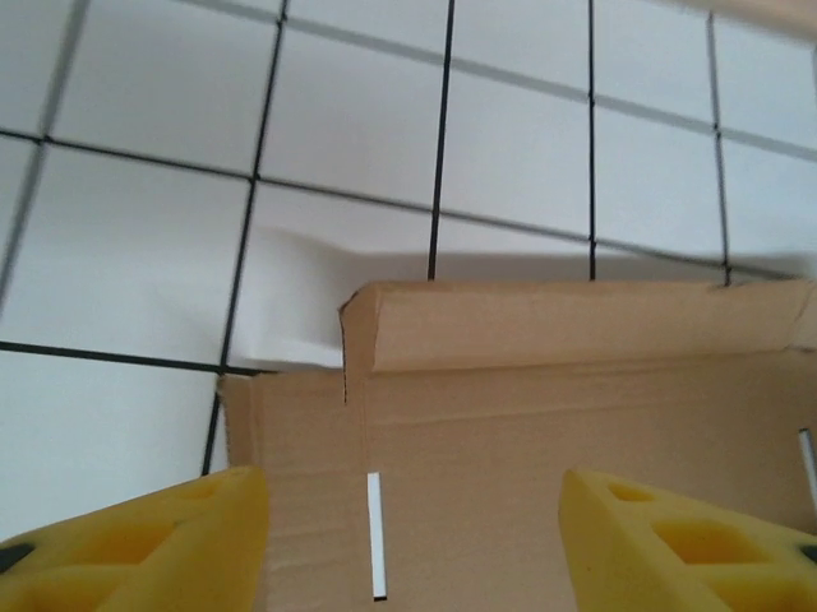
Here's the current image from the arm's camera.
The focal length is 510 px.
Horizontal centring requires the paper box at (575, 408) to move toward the left.
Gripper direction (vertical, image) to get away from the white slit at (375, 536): up.
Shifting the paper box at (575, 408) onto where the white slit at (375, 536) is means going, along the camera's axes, 4.3 inches left, 2.1 inches down and 1.5 inches back.
